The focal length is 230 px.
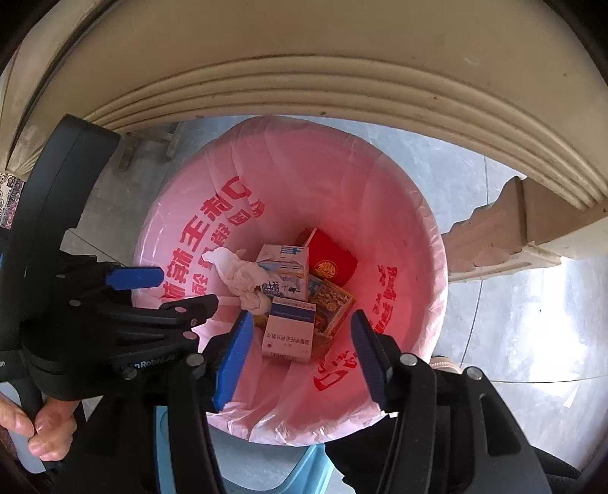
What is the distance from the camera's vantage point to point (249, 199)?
0.824 feet

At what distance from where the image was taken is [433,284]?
0.136 metres

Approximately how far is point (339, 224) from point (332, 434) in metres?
0.236

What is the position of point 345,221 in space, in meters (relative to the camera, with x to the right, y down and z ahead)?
(0.052, -0.042, 0.272)

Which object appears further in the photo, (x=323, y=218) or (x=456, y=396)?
(x=323, y=218)

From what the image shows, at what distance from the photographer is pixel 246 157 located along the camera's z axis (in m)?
0.199

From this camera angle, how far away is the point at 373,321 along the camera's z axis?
0.815 ft

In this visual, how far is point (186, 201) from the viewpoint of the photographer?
0.205 meters

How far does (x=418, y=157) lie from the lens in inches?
16.68

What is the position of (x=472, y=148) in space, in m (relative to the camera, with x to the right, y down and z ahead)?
(0.068, -0.043, 0.066)

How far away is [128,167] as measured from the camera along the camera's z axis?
0.577m

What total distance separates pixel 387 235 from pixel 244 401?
0.195 metres

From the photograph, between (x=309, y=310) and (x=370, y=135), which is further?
(x=370, y=135)

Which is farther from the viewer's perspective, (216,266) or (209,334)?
(216,266)

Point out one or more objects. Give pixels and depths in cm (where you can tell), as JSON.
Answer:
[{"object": "tissue", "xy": [243, 277], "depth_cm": 29.5}, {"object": "carved table leg", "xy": [505, 228]}]

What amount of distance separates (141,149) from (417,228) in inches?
32.32

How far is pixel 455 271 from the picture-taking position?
254 mm

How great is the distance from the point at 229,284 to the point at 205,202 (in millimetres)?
119
